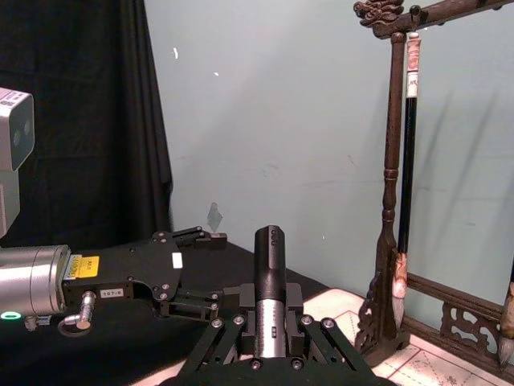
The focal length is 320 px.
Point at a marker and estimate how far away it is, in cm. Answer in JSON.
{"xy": [269, 281], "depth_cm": 16.0}
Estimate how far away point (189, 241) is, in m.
0.329
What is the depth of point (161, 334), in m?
0.395
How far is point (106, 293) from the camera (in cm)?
26.4
